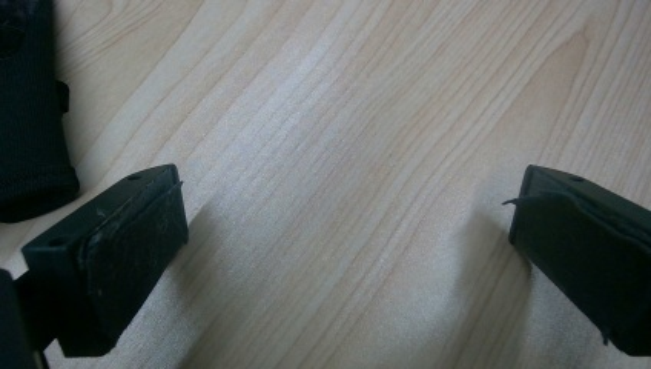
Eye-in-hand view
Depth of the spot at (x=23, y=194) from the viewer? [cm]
I'd estimate 8.5 cm.
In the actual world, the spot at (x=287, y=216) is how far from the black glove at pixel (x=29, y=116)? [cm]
That's roughly 7.8 cm.
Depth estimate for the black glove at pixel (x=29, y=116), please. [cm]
I'd estimate 9.3 cm.
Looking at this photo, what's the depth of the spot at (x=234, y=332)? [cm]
Roughly 8.5 cm from the viewpoint.
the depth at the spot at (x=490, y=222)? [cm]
Close to 9.7 cm.
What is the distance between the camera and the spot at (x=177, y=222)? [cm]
The camera is 7.9 cm from the spot at (x=177, y=222).
